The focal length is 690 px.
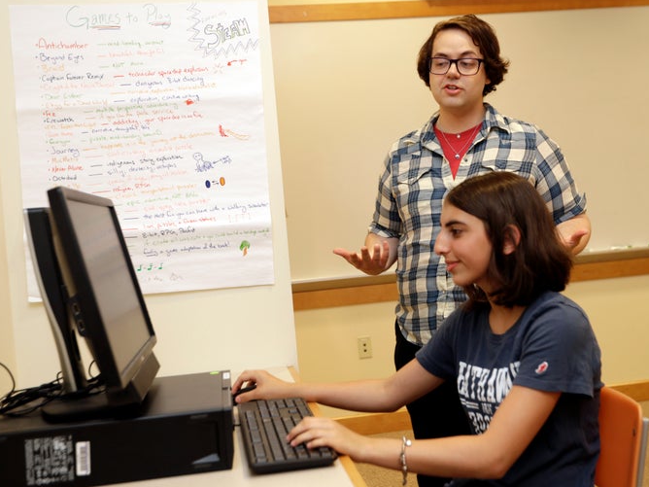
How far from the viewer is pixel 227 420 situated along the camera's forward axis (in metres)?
1.23

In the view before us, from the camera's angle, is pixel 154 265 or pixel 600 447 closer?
pixel 600 447

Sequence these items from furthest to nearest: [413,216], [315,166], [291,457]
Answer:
[315,166] → [413,216] → [291,457]

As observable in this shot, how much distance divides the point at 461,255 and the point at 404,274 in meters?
0.69

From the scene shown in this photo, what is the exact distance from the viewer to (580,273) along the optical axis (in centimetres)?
363

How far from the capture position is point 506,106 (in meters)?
3.56

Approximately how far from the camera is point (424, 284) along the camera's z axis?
196 cm

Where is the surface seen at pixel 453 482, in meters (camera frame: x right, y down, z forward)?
(0.26, 0.48, 1.39)

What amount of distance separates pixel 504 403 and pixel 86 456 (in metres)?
0.73

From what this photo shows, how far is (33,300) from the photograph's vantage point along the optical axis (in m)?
1.97

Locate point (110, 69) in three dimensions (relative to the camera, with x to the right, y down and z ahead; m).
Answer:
(-0.62, -0.50, 2.01)

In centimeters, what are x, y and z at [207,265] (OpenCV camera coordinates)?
(-35, 7, 206)

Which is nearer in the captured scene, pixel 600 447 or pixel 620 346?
pixel 600 447

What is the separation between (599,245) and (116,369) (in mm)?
3154

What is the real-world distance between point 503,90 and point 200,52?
1.99 m

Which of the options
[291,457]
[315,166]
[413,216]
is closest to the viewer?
[291,457]

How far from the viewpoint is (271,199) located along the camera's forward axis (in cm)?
209

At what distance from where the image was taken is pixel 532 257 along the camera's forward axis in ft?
4.25

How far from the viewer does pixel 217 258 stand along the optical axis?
206 centimetres

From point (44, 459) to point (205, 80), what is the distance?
1.24 metres

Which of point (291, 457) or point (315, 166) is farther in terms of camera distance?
point (315, 166)

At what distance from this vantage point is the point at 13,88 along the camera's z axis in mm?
1960

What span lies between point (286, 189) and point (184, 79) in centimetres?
138
